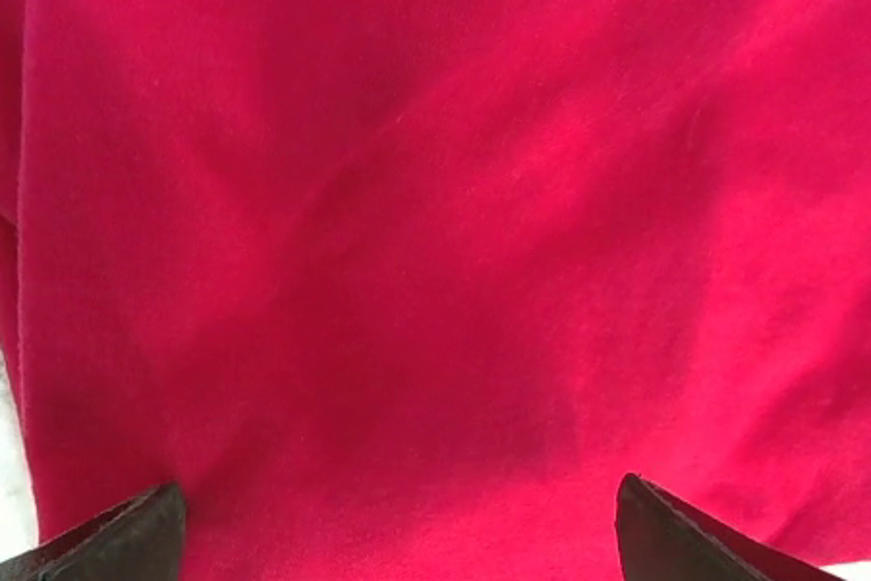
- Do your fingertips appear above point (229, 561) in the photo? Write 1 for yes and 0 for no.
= 1
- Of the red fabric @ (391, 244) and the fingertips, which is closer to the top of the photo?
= the red fabric @ (391, 244)
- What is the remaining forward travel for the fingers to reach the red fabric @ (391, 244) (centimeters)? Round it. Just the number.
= 4
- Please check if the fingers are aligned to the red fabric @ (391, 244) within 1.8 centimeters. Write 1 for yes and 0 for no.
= 0
